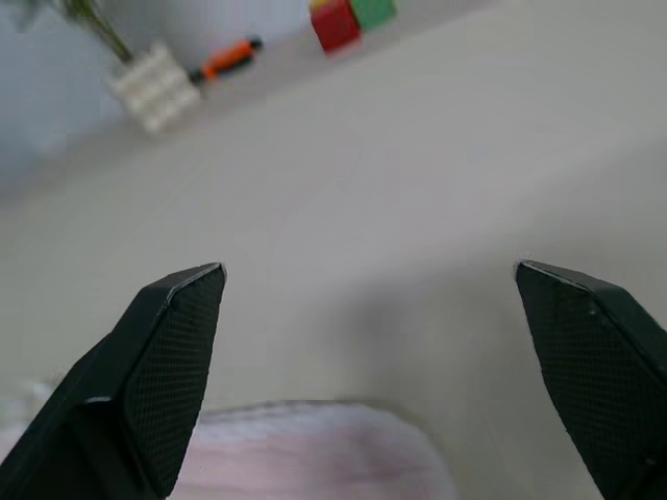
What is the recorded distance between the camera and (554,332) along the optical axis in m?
0.083

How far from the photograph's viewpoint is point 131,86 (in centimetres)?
49.0

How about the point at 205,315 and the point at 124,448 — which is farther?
the point at 205,315

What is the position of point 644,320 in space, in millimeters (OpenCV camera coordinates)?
(51, 12, 66)

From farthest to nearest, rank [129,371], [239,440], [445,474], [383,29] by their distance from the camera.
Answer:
[383,29] > [239,440] > [445,474] > [129,371]

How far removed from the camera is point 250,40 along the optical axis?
0.583m

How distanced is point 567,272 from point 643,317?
1.9 cm

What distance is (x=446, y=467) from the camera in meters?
0.122

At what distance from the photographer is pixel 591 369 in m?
0.071

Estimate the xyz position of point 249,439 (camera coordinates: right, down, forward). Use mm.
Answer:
(-32, 75, 160)

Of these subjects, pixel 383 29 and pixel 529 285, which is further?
pixel 383 29

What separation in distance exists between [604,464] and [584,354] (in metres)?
0.017

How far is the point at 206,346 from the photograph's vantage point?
0.286ft

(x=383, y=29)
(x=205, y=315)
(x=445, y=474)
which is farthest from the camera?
(x=383, y=29)

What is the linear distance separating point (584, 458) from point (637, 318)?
0.027m

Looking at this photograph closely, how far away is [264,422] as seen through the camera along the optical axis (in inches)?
6.38

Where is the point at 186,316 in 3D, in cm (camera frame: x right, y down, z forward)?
(-2.7, 1.3, 7.5)

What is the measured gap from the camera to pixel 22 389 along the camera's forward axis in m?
0.265

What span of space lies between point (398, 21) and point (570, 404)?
40.5cm

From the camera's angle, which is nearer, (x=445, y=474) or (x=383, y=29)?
(x=445, y=474)

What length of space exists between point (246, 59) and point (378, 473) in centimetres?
55.4

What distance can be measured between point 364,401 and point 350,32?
39.1 centimetres

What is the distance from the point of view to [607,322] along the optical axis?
0.221 ft
